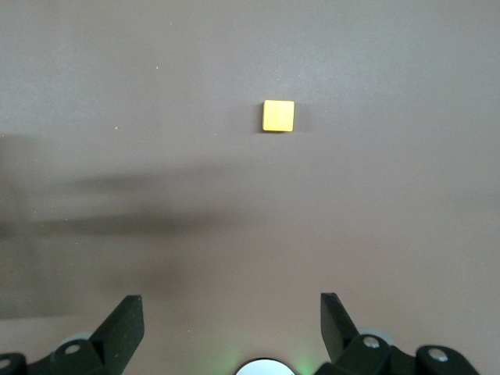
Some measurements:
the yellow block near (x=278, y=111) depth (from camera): 51.3 cm
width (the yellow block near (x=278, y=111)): 5.0 cm
